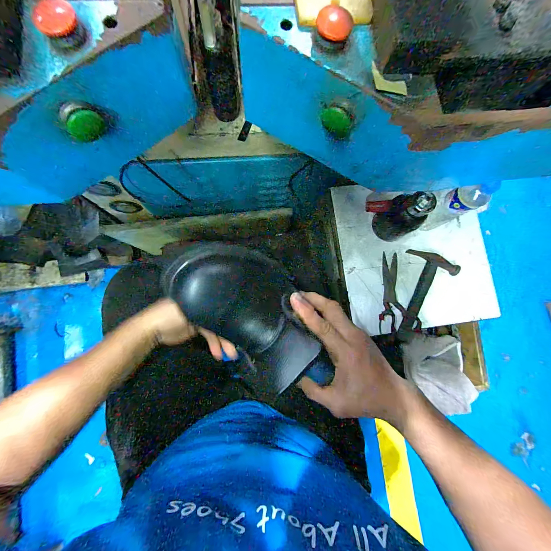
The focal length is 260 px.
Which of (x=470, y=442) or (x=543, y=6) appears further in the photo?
(x=470, y=442)

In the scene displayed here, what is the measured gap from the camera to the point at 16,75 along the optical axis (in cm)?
21.5

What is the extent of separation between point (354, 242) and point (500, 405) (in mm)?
1068

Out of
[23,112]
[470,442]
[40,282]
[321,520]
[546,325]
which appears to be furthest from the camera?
[546,325]

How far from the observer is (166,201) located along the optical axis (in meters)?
0.677

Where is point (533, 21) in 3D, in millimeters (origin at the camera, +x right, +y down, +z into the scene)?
(235, -232, 233)

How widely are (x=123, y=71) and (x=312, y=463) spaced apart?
1.581ft

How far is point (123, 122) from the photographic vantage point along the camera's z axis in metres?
0.294

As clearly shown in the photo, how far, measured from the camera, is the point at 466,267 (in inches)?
26.92

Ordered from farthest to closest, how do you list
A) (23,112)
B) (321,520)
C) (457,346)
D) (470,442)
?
1. (457,346)
2. (470,442)
3. (321,520)
4. (23,112)

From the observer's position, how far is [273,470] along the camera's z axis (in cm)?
29.8

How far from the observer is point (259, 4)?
23.9 cm

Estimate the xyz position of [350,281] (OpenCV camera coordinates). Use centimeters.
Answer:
(19.0, 1.5, 65.4)

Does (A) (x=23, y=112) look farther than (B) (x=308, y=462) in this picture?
No

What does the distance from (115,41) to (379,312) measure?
0.652m

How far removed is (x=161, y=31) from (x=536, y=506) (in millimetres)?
624

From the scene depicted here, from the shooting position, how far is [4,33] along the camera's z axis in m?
0.207

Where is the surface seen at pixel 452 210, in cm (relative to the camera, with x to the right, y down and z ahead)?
(38.6, -14.1, 55.8)

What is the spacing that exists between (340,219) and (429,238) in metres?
0.239

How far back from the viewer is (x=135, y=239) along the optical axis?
32.20 inches

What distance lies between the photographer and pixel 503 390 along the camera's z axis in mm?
1139

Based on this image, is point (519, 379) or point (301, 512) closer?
point (301, 512)

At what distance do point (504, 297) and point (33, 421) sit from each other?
5.424ft
